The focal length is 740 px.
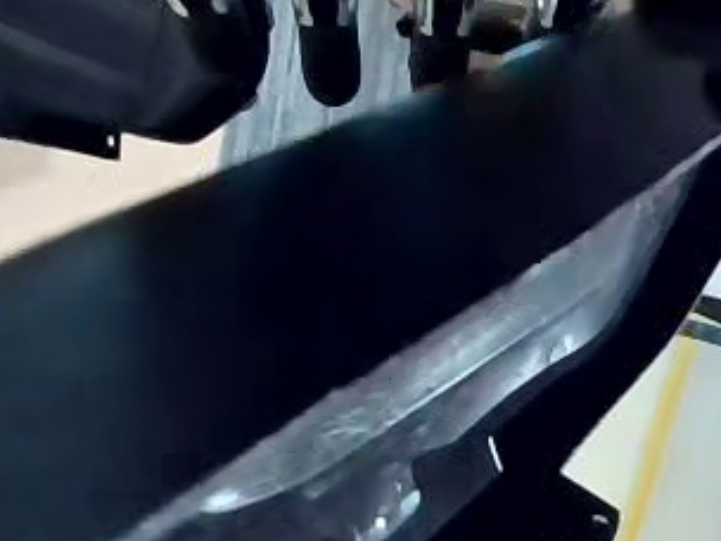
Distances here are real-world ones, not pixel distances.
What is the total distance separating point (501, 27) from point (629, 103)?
0.152ft

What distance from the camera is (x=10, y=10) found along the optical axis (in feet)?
1.081

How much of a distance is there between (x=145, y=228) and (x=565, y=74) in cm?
10.1

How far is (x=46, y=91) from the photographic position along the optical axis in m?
0.358

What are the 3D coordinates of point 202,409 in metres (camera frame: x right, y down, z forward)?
(-0.012, 0.011, 0.059)

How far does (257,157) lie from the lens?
124 mm

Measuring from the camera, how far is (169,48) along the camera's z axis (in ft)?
1.407

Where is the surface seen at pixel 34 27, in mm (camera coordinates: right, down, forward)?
(-143, -106, 343)

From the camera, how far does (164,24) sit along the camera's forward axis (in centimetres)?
41.9

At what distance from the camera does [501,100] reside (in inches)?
5.63

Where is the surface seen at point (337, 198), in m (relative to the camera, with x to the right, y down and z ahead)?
(-0.003, -0.011, 0.119)

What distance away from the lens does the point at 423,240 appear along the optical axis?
0.376ft

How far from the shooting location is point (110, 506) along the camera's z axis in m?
0.052

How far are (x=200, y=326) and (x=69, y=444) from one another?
0.053 ft

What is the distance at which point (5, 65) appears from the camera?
334mm

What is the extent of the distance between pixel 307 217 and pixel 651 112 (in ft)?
0.257
